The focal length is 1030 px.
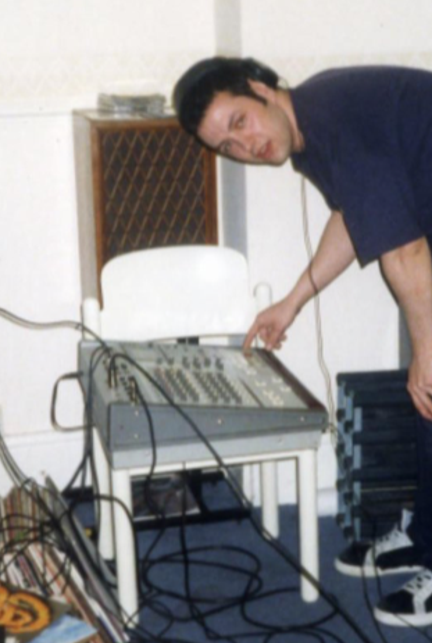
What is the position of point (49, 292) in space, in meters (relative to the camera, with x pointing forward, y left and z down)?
(2.99, 0.48, -0.08)

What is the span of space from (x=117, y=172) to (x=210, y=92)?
65 centimetres

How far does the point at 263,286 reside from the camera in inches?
102

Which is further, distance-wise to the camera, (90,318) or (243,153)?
(90,318)

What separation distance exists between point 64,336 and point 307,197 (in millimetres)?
827

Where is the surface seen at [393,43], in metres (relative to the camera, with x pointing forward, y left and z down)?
(2.70, -0.47, -0.73)

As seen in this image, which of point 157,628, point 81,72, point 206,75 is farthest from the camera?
point 81,72

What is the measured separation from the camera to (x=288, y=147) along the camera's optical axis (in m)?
2.13

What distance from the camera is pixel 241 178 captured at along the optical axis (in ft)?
9.20

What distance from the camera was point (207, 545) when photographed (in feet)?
9.06

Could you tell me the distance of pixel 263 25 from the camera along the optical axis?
262 centimetres

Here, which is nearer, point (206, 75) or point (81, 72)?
point (206, 75)

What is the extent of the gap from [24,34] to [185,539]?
1422mm

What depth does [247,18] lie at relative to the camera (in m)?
2.61

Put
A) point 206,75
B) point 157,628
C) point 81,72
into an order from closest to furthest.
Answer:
1. point 206,75
2. point 157,628
3. point 81,72

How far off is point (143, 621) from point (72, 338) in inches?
36.6

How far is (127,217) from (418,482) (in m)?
1.00

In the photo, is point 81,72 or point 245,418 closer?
point 245,418

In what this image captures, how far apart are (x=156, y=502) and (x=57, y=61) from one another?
1.23 meters

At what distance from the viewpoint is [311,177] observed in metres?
2.23

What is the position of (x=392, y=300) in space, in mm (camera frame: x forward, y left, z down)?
(2836, -490, -58)

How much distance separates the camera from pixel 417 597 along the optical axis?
7.69 ft

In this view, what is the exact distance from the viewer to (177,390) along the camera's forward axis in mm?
2205
